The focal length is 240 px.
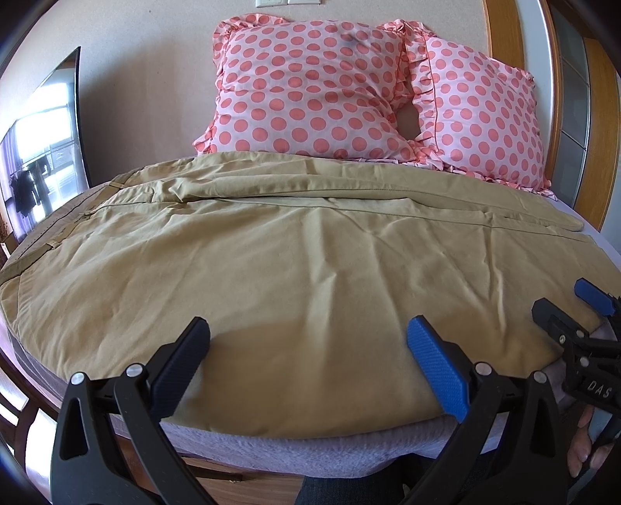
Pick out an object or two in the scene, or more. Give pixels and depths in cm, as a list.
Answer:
- bed [310, 454]: 6.8 cm

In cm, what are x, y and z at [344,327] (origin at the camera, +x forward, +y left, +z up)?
(11.0, -1.7, -3.5)

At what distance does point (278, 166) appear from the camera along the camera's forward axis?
0.32 metres

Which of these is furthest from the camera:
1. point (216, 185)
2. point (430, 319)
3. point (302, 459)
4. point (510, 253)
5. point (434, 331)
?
point (216, 185)

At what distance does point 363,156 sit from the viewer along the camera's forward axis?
0.41 meters

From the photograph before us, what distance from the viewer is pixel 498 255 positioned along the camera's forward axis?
158 mm

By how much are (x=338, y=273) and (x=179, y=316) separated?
96 millimetres

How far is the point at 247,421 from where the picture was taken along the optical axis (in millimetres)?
73

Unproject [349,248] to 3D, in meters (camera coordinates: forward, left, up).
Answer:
(0.164, -0.027, 0.004)

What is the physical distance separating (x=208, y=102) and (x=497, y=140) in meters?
0.70

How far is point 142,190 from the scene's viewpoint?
9.57 inches

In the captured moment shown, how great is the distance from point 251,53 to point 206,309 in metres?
0.53

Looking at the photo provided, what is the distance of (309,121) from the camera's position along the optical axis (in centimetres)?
37.8

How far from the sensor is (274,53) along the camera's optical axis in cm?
36.2

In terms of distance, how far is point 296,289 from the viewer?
0.429ft

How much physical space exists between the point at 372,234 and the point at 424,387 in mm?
121

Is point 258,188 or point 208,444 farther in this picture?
point 258,188

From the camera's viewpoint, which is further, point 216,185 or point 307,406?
point 216,185
